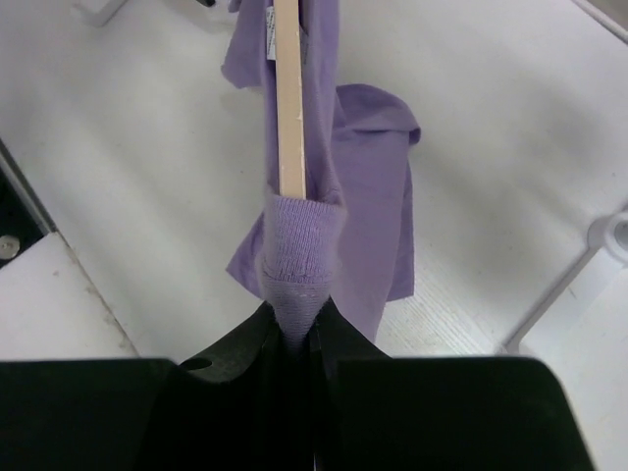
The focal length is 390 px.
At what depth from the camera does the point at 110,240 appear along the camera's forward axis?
0.455 m

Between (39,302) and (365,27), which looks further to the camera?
(365,27)

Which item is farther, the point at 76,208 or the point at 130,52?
the point at 130,52

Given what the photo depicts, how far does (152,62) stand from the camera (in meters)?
0.510

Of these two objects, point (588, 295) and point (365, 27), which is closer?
point (588, 295)

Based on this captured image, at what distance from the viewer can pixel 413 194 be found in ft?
1.479

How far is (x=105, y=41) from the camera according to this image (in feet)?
1.713

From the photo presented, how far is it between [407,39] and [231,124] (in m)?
0.254

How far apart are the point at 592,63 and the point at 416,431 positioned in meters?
0.615

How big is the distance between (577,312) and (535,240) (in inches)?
3.37

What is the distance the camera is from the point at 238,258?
0.437 metres

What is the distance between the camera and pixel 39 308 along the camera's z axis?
43.9 cm

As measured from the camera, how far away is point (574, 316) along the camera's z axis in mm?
394

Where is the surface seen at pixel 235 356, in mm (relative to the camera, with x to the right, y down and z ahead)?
(-16, 24, 77)

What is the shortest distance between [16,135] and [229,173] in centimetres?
29.0

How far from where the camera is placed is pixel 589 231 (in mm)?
430

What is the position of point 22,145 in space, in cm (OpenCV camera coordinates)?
(-37.8, -11.9, 49.2)

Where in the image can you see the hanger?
(288, 97)

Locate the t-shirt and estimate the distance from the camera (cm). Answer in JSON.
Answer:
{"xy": [369, 206], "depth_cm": 43.6}
